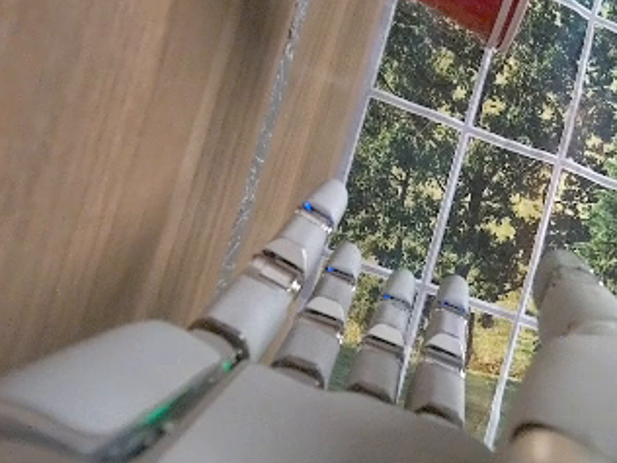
I want to know how far the spot at pixel column 239, row 49 is from the camera. Report lengths in cm.
24.5 cm

Could you estimate how far the spot at pixel column 102, row 194 is from the camera? Report lengths in cm.
17.6 cm

Is distance camera to the spot at pixel column 164, row 241 smaller than 40 cm?
yes

What distance is there between the spot at pixel column 270, row 45 and the spot at pixel column 102, row 194? Report lengths in cm.
14.5 cm

distance from camera to the spot at pixel column 520, row 202? Report lengths in cm.
53.9 cm

